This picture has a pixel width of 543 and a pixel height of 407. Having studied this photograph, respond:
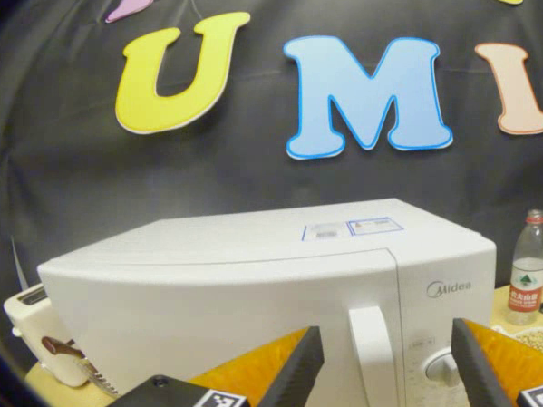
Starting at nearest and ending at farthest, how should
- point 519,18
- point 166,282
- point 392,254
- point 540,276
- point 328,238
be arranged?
point 392,254, point 166,282, point 328,238, point 540,276, point 519,18

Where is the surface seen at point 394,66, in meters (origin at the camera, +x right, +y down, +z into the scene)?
(0.248, -0.349, 0.533)

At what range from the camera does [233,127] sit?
0.580 metres

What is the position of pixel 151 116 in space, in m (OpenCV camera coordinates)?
(-0.284, -0.205, 0.586)

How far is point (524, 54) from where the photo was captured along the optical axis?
1.538ft

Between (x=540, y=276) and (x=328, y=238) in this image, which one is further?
(x=540, y=276)

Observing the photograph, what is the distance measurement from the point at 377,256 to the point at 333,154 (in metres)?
0.408

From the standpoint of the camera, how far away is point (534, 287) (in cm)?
29.4

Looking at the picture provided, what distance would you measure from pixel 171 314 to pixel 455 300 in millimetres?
210

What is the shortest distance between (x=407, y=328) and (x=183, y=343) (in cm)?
17.5

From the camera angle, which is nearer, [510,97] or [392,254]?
[392,254]

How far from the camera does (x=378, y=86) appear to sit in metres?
0.539

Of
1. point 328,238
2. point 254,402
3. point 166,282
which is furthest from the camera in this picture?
point 328,238

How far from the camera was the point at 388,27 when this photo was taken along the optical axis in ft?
1.753

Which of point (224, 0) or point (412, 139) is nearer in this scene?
point (412, 139)

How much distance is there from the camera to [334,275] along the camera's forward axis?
0.576 ft

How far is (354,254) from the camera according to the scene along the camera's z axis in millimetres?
190

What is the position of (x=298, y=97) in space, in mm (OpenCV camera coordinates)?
(44, -246, 564)

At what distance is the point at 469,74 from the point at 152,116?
0.742 m

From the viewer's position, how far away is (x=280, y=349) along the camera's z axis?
0.412 ft

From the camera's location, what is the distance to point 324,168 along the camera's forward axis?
56.2cm

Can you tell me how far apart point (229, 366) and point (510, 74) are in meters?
0.847

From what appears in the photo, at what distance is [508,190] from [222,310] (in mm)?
638
